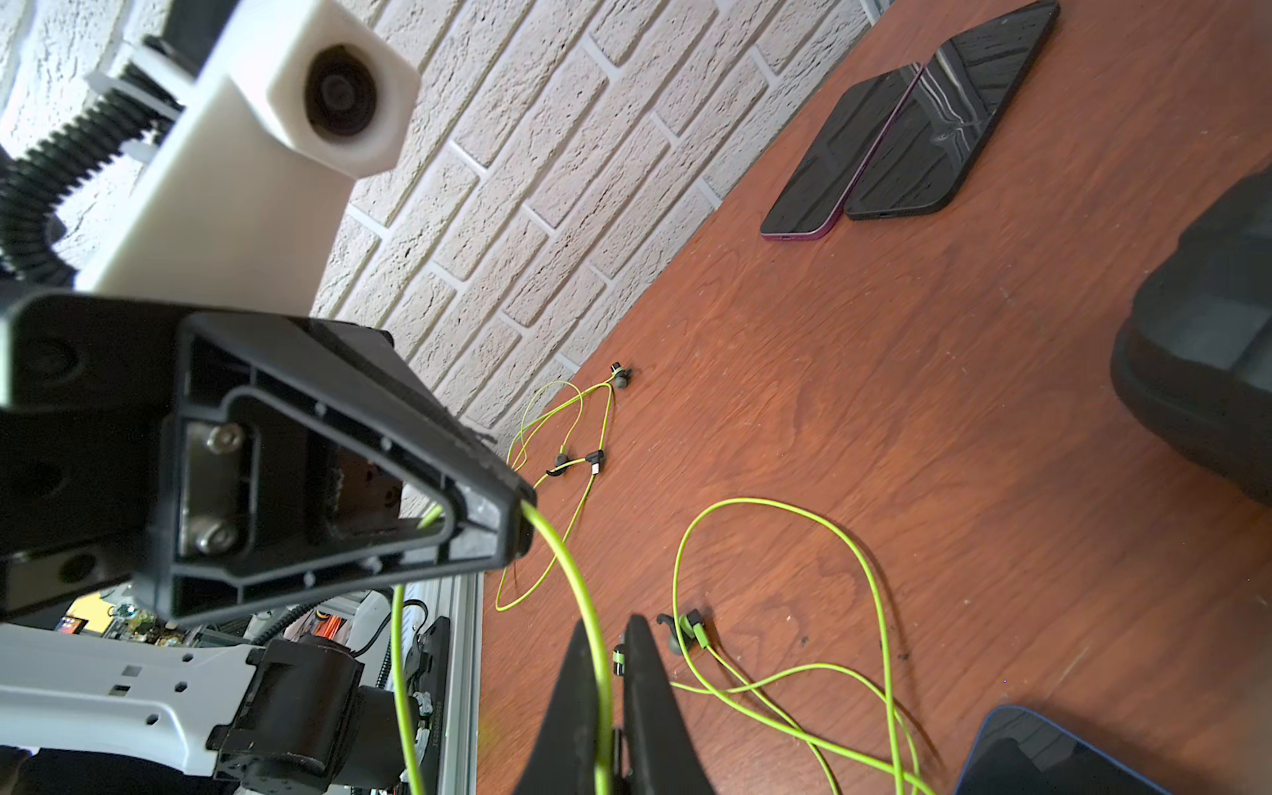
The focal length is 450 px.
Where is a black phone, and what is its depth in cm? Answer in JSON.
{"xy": [801, 216], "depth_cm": 34.2}
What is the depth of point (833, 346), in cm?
26.9
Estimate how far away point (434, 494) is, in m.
0.102
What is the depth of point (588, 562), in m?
0.345
